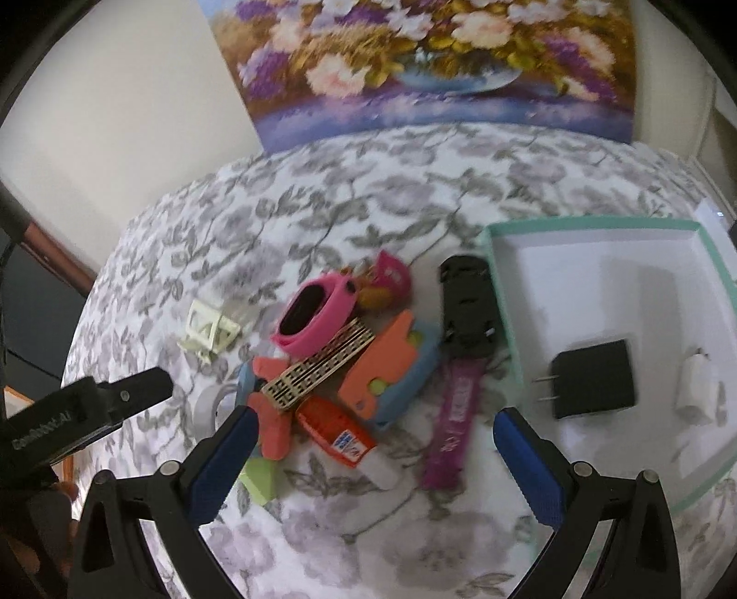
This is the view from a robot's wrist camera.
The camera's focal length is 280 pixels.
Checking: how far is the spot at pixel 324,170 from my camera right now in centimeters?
31.2 centimeters.

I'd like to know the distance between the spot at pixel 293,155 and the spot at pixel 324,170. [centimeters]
8.9 centimeters.

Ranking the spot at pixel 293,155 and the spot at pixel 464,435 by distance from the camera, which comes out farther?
The spot at pixel 293,155.

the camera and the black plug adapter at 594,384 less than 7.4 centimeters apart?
No.

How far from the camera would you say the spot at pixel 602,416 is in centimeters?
13.3 centimeters.

